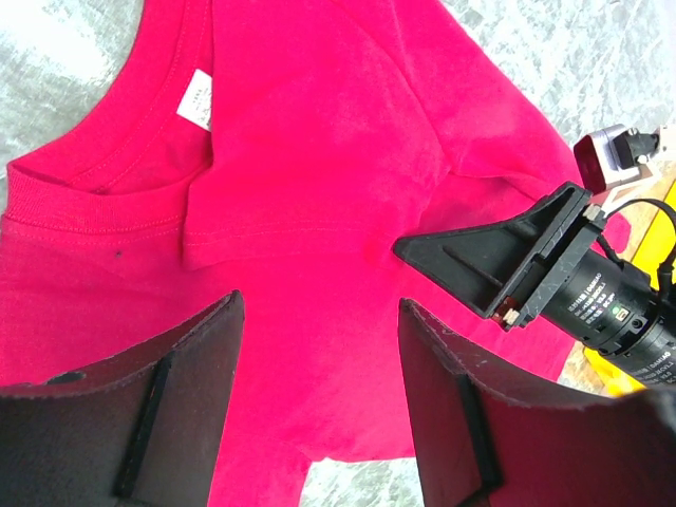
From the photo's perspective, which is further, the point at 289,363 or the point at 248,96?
the point at 289,363

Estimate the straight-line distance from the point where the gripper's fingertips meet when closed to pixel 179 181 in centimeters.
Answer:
11.6

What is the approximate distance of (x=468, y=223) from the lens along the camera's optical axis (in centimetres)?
37.9

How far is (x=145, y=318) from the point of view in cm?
22.7

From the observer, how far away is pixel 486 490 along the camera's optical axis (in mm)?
68

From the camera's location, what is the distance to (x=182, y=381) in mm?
93

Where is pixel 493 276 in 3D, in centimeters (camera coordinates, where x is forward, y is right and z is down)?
(27.7, 10.5, 1.3)

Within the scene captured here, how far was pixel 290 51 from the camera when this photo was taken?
0.231 metres

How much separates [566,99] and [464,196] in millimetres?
178

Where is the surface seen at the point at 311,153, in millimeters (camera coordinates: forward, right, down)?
(259, -16, -64)

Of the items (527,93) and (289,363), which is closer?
(289,363)

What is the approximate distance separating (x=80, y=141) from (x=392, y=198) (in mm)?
188

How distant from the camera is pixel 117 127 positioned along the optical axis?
0.192m

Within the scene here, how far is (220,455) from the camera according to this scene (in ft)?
0.929

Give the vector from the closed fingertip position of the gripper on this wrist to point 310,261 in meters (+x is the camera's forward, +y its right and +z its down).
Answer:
(0.135, -0.012, -0.014)

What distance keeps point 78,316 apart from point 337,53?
20.3cm

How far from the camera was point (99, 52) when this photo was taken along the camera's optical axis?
0.184m

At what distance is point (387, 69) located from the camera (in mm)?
266

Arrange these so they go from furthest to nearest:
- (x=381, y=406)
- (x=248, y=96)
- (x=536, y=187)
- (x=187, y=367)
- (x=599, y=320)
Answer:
(x=536, y=187), (x=381, y=406), (x=599, y=320), (x=248, y=96), (x=187, y=367)

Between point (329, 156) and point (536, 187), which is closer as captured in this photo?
point (329, 156)

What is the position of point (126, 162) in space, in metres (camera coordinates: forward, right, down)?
(0.198, -0.101, -0.045)

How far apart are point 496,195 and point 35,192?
0.357 meters

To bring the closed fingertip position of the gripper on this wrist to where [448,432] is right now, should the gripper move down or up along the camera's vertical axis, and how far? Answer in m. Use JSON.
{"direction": "down", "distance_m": 0.018}

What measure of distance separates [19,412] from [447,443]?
2.82 inches

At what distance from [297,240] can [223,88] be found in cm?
10.2

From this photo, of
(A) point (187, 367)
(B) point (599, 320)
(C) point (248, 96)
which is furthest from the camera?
(B) point (599, 320)

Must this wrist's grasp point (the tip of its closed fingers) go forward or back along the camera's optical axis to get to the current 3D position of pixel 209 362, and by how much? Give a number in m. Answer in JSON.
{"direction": "back", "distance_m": 0.038}
